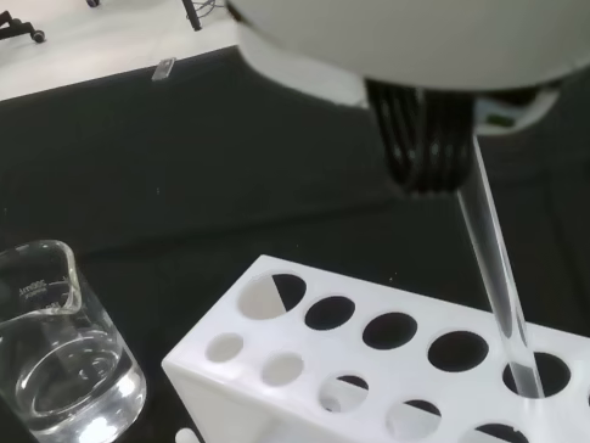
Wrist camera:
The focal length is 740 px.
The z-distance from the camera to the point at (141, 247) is 54.6 cm.
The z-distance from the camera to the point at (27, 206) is 64.9 cm.
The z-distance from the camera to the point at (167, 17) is 335.3 cm.
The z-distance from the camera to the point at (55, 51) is 341.9 cm.
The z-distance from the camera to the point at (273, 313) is 34.5 cm.
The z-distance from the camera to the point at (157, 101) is 75.2 cm.
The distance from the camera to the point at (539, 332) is 26.9 cm.
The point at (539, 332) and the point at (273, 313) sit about 12.5 cm from each other.
